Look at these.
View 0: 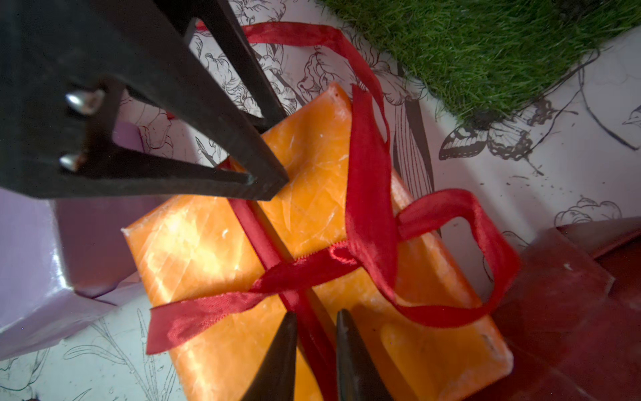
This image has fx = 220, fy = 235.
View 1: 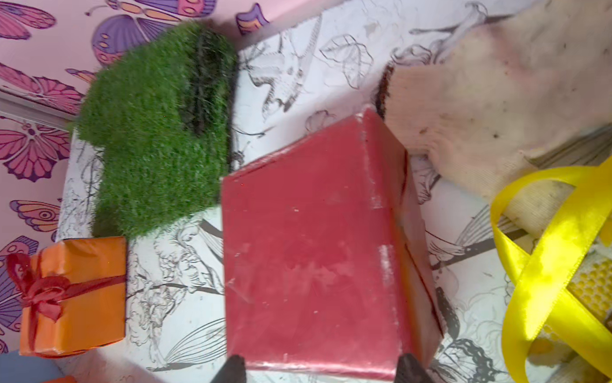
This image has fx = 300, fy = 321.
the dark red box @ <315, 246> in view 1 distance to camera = 0.17 m
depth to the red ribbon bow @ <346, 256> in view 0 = 0.09 m
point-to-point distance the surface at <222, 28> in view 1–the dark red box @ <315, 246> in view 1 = 0.35 m
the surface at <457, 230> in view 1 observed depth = 0.20 m
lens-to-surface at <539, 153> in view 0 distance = 0.16 m
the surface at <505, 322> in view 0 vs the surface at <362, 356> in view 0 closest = the surface at <362, 356> in view 0
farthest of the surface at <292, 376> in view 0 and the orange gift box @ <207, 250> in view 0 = the orange gift box @ <207, 250> in view 0
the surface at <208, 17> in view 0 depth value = 0.09 m
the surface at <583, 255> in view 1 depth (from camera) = 0.14 m
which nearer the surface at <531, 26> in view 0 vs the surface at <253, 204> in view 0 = the surface at <253, 204> in view 0
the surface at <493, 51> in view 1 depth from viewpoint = 0.19 m
